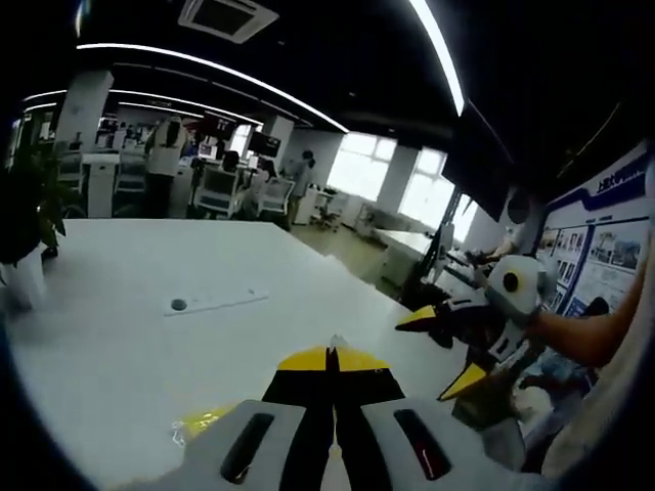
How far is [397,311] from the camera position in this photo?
2.421ft

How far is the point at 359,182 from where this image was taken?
5336mm

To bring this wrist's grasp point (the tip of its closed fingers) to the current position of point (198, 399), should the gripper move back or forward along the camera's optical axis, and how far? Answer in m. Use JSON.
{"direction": "forward", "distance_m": 0.102}

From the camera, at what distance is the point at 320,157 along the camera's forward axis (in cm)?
592.3

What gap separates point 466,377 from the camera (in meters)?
0.139

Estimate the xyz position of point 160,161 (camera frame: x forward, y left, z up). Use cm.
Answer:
(173.9, 194.5, 96.2)

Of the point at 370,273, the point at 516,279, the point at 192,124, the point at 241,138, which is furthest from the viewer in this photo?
the point at 241,138

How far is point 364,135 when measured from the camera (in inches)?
204.71

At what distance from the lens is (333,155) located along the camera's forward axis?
5.717 metres

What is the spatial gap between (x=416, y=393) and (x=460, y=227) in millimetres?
4367

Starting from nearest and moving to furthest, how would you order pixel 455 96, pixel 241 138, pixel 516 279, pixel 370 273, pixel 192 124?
pixel 516 279, pixel 455 96, pixel 370 273, pixel 192 124, pixel 241 138

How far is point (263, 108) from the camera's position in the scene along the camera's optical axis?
5.501m

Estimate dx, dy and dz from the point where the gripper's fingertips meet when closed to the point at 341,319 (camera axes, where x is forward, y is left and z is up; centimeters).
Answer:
(47.0, -3.1, -16.0)

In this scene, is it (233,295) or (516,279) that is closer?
(516,279)

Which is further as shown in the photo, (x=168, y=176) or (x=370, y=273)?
(x=370, y=273)

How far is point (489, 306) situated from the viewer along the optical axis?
0.678 ft

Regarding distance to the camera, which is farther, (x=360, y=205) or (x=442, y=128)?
(x=360, y=205)

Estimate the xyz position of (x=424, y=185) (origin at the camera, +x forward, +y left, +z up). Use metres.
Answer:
(4.482, -2.111, 1.371)

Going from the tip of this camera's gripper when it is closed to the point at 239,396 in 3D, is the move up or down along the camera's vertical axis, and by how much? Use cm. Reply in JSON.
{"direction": "down", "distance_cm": 19.9}

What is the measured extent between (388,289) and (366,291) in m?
2.124

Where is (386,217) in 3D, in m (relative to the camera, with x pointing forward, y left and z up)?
(4.959, -1.290, 0.671)

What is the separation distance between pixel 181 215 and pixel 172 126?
120.6cm

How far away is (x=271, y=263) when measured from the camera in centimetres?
77.5

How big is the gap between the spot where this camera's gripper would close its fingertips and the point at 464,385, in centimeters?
14.0

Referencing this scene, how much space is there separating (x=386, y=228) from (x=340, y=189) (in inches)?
64.87

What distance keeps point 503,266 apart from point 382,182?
5188 millimetres

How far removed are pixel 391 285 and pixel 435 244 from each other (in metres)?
2.091
